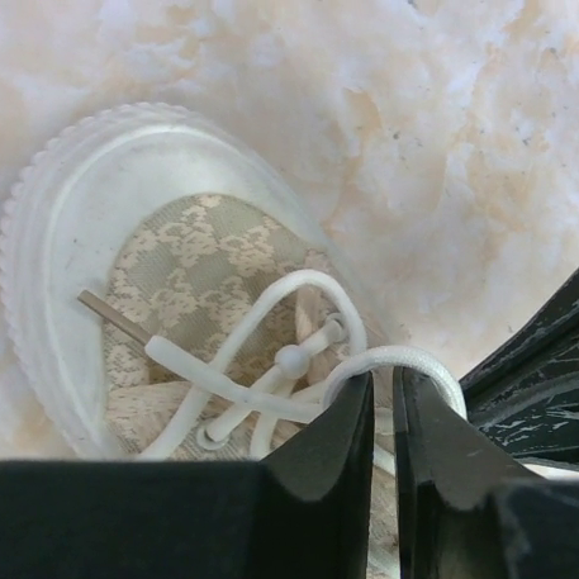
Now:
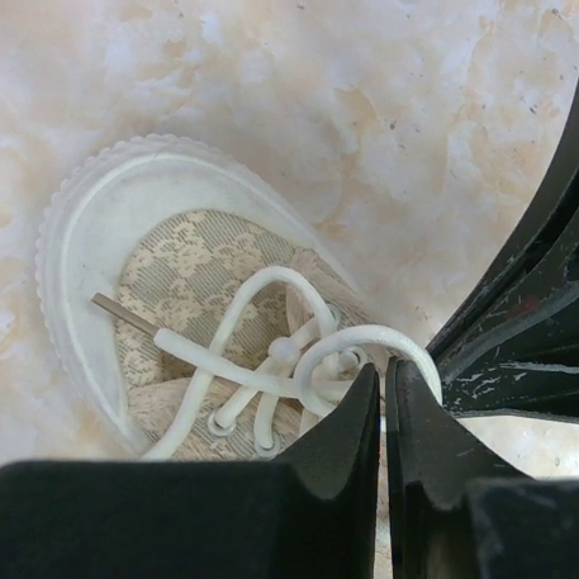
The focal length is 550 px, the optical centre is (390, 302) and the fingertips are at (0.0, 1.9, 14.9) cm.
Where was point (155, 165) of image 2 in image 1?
[171, 137]
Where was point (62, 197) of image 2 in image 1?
[53, 157]
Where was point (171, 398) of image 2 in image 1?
[159, 403]
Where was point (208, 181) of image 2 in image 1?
[227, 164]
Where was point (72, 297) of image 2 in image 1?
[55, 275]
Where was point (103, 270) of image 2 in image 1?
[98, 249]
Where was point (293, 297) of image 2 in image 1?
[315, 302]
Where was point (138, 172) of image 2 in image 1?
[152, 142]
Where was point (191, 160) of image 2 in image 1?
[210, 137]
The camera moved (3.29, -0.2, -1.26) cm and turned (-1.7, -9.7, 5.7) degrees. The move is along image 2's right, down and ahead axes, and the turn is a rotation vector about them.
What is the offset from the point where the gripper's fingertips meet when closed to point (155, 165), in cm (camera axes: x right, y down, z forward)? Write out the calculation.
Same point in image 1: (171, 137)
Lens distortion: small
Corrected for the turn = (171, 137) rotated by (1.7, 9.7, -5.7) degrees = (256, 145)
Parallax in x = 256 - 155 = 101 px
Pixels from centre = 256 - 390 = -134 px
Depth = (focal length * move right - pixels from centre * move ahead) / parallax = (550 * 3.29 - (-134) * (-1.26)) / 101 = (1809.5 - 168.84) / 101 = 1640.66 / 101 = 16.2 cm
Right of the camera = (x - centre x) * depth / focal length = (155 - 390) * 16.2 / 550 = -6.9 cm
Down from the camera = (y - centre y) * depth / focal length = (165 - 302) * 16.2 / 550 = -4.0 cm
From the fingertips = (right, down, depth) - fingertips = (-6.9, -4.0, 16.2) - (0.0, 1.9, 14.9) = (-6.9, -5.9, 1.3) cm
Between the fingers? no
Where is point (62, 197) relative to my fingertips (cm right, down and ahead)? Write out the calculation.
Same point in image 1: (53, 157)
Lens distortion: small
Corrected for the turn = (53, 157) rotated by (1.7, 9.7, -5.7) degrees = (156, 180)
Parallax in x = 156 - 62 = 94 px
Pixels from centre = 156 - 390 = -234 px
Depth = (focal length * move right - pixels from centre * move ahead) / parallax = (550 * 3.29 - (-234) * (-1.26)) / 94 = (1809.5 - 294.84) / 94 = 1514.66 / 94 = 16.1 cm
Right of the camera ≈ -9.7 cm
Down from the camera ≈ -3.2 cm
From the fingertips = (right, down, depth) - fingertips = (-9.7, -3.2, 16.1) - (0.0, 1.9, 14.9) = (-9.7, -5.1, 1.2) cm
Between the fingers? no
